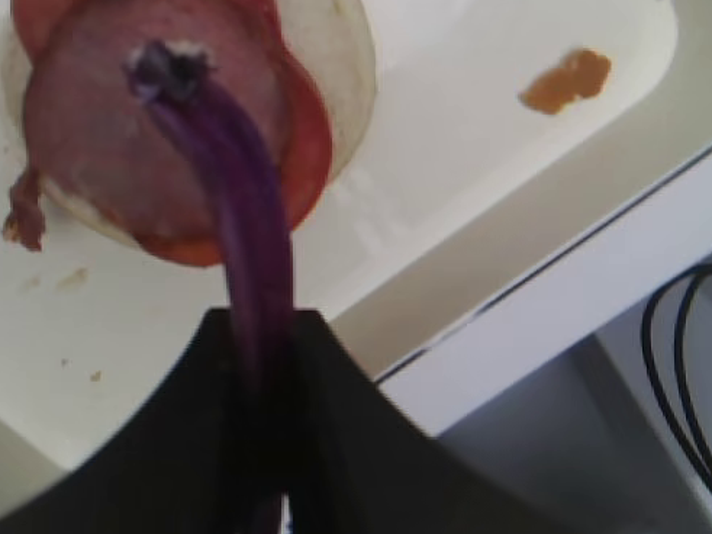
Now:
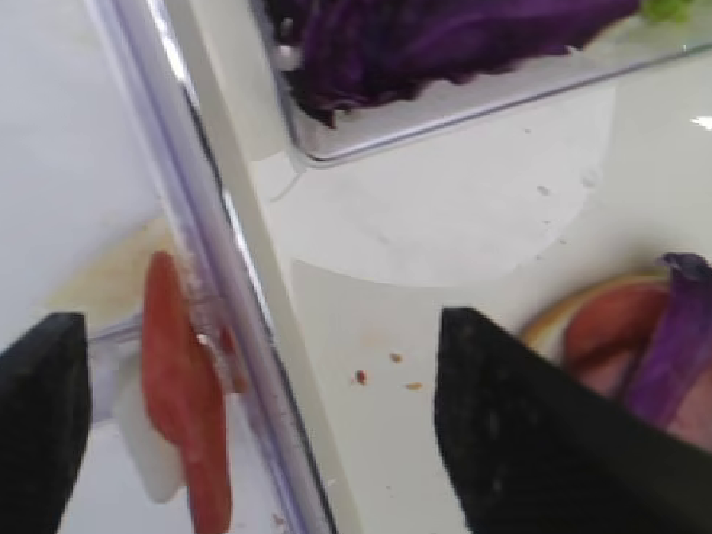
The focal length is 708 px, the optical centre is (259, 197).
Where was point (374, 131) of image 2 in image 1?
out of view
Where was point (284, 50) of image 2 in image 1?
out of view
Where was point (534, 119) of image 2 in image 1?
out of view
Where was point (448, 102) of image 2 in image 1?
out of view
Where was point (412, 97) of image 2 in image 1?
out of view
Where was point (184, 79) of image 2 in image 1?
out of view
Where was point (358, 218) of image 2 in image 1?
out of view
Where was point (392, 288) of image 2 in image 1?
out of view
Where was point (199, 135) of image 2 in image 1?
out of view
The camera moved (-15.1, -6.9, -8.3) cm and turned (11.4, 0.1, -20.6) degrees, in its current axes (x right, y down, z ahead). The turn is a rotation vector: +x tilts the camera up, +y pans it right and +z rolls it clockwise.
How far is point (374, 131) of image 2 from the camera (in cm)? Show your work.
Match in image 1: out of view, so can't triangulate
Depth ≈ 24.6 cm
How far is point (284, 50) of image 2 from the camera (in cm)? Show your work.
Match in image 1: out of view, so can't triangulate
Depth ≈ 21.8 cm
